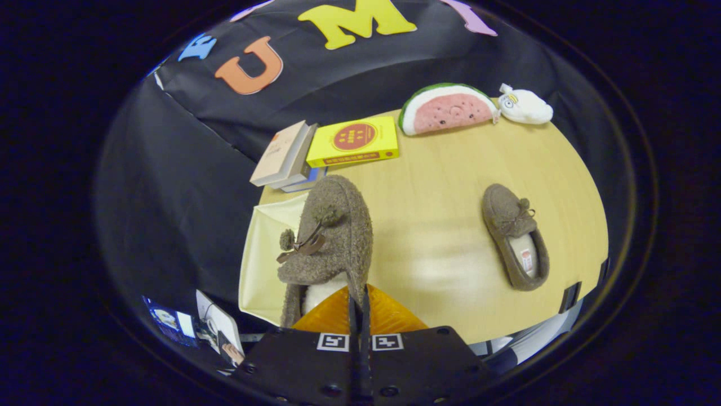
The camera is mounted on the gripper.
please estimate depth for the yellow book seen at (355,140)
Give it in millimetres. 484 mm
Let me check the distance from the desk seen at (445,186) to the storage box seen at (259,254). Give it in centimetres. 43.8 cm
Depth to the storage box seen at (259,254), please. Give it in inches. 12.8 in
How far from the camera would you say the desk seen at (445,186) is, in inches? 14.9 in
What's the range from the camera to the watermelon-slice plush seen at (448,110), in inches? 14.9 in
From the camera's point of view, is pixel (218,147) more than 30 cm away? Yes
